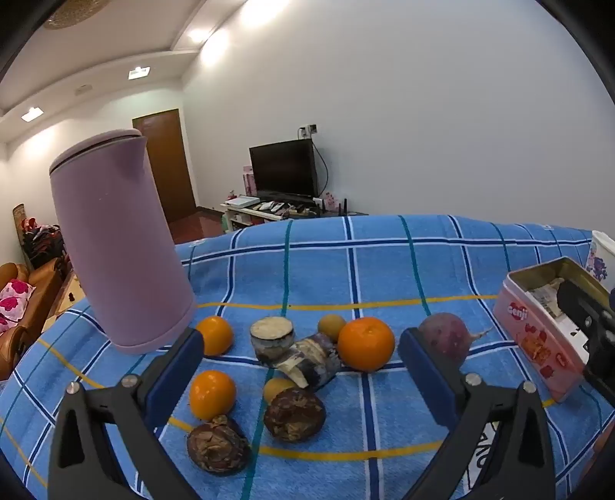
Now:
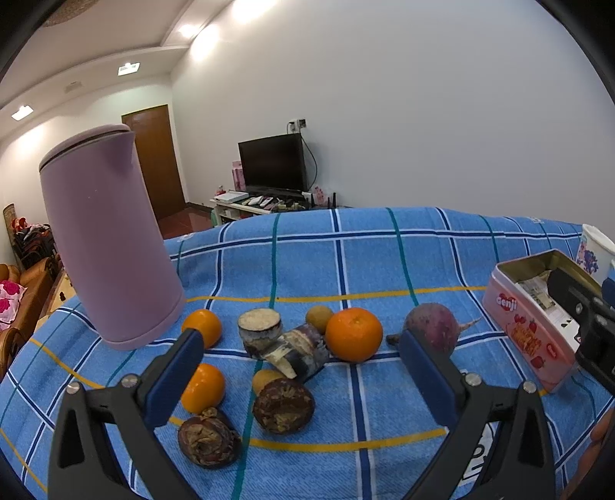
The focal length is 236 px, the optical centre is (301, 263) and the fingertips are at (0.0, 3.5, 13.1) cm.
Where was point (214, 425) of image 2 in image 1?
[224, 432]
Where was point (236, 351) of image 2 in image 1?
[248, 359]
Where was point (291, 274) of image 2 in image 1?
[304, 282]
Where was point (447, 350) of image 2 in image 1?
[458, 360]
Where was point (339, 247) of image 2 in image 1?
[352, 255]
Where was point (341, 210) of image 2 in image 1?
[354, 218]
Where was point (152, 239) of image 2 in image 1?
[162, 244]
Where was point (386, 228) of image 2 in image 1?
[398, 236]
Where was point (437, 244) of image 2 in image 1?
[449, 252]
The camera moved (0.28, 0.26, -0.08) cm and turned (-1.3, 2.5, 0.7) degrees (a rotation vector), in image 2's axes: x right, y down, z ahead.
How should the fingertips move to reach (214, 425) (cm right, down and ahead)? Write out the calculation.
Match in image 1: (224, 432)
Lens distortion: too large to triangulate
Estimated depth ≈ 11.7 cm
Right of the camera ≈ -5.5 cm
Down from the camera ≈ 10.4 cm
Offset = (right, down, depth) − fingertips = (-5.5, 10.4, 11.7) − (0.0, 3.5, 13.1) = (-5.5, 6.9, -1.4) cm
Between the fingers? no
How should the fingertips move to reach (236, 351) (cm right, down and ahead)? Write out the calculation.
Match in image 1: (248, 359)
Lens distortion: small
Without the rotation = (248, 359) rotated by (1.3, -2.5, -0.7) degrees = (239, 355)
Shift in y = 355 − 351 = 4 px, too small to triangulate
Estimated depth ≈ 19.9 cm
Right of the camera ≈ -5.9 cm
Down from the camera ≈ 8.1 cm
Offset = (right, down, depth) − fingertips = (-5.9, 8.1, 19.9) − (0.0, 3.5, 13.1) = (-5.9, 4.6, 6.8) cm
Between the fingers? no
